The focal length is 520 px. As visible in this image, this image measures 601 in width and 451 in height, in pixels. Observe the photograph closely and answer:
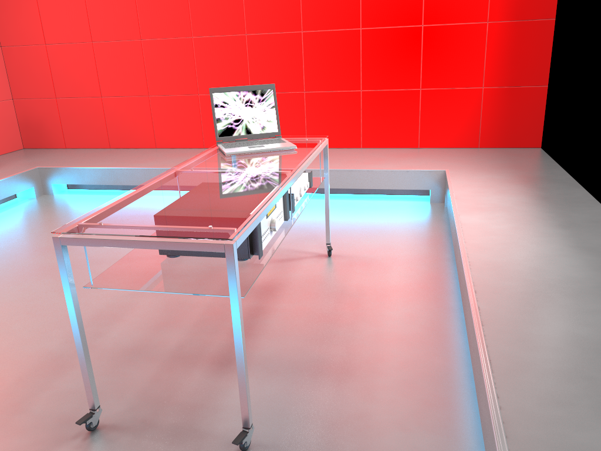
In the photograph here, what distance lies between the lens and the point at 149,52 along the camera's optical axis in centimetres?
477

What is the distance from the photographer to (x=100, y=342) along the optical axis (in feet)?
7.30

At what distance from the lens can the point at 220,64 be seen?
15.3 ft

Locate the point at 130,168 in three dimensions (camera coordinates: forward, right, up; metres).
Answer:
(4.31, -1.41, 0.47)

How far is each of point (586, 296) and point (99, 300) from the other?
2166mm

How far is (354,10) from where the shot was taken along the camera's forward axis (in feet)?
14.0

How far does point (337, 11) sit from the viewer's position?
4312 mm

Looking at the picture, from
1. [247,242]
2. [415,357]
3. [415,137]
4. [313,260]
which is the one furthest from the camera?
[415,137]

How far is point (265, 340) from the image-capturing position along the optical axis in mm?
2183

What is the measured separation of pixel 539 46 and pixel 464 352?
120 inches

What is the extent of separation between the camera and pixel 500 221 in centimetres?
270

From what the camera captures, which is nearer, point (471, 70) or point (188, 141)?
point (471, 70)

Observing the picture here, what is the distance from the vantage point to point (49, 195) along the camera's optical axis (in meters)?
4.56

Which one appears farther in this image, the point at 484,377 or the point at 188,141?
the point at 188,141

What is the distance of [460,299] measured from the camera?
2.45m

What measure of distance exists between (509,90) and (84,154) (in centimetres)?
384

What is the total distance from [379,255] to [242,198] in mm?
1431

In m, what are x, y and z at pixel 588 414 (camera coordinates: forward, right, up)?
(1.32, 0.73, -0.48)

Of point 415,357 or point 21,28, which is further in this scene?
point 21,28

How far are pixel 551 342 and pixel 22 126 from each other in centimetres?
534

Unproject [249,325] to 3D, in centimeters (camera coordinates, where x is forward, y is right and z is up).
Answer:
(231, -23, -44)

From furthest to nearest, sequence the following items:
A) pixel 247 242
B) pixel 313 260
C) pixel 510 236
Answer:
1. pixel 313 260
2. pixel 510 236
3. pixel 247 242

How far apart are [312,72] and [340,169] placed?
110 centimetres
